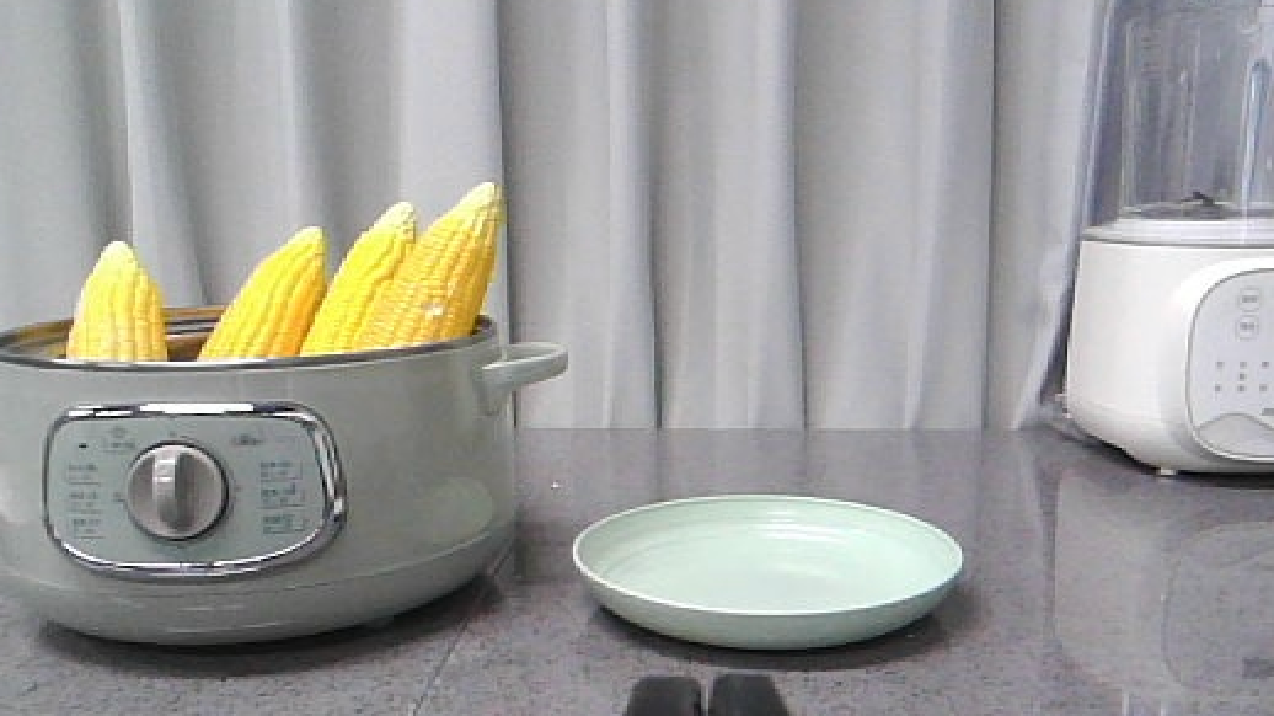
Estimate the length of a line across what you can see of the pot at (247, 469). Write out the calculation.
Physical span ~ 12.5 cm
Opposite edges: (247, 360), (247, 640)
Span in pixels = 640 - 360 = 280 px
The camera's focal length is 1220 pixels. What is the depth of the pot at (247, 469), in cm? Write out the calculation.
Depth = focal length * physical span / span in pixels = 1220 * 12.5 / 280 = 54.5 cm
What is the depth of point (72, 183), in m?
1.040
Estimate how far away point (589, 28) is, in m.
1.003
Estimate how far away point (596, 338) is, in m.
1.064
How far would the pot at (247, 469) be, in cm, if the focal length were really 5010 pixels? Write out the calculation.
Depth = focal length * physical span / span in pixels = 5010 * 12.5 / 280 = 223.7 cm
